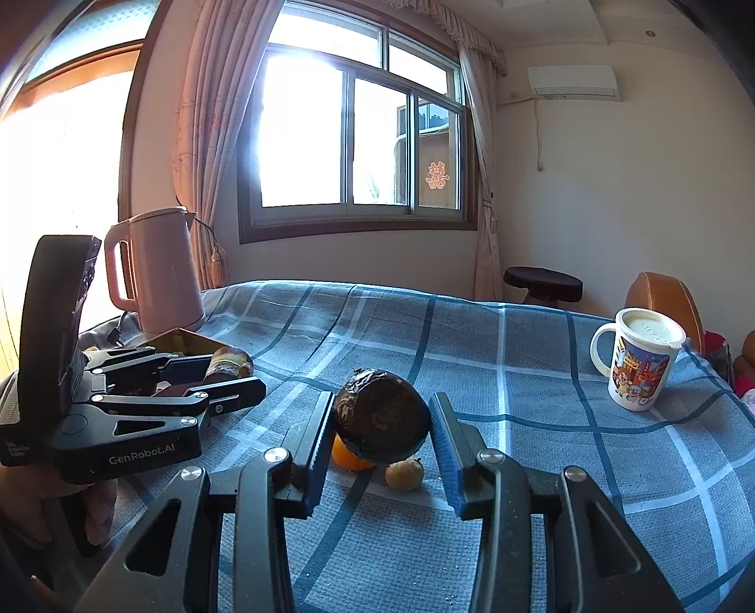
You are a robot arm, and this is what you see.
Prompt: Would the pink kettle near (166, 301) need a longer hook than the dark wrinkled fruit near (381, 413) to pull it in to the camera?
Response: yes

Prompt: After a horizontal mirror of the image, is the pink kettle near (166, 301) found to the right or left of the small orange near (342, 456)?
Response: right

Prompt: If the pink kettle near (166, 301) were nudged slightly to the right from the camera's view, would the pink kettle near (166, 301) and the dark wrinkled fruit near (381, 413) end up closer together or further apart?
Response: closer together

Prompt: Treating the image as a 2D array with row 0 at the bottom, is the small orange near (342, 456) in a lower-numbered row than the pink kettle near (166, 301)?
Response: yes

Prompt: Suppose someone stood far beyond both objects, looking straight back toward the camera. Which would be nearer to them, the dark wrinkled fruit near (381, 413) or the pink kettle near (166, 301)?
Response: the pink kettle

